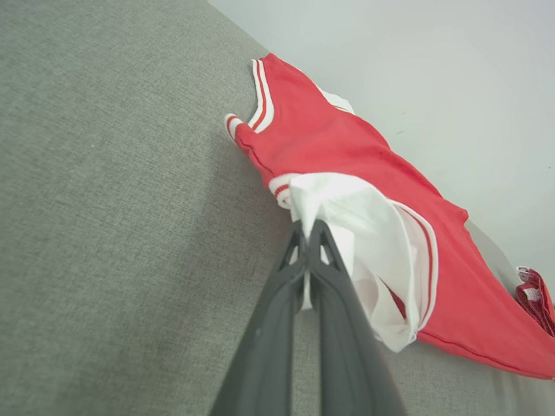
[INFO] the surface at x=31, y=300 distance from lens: 4.2 in
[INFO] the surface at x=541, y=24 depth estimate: 17.0 in
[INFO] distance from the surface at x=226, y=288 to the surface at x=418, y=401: 6.6 in
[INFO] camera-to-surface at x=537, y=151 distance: 24.2 in
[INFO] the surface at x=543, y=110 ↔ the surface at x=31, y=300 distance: 32.6 in
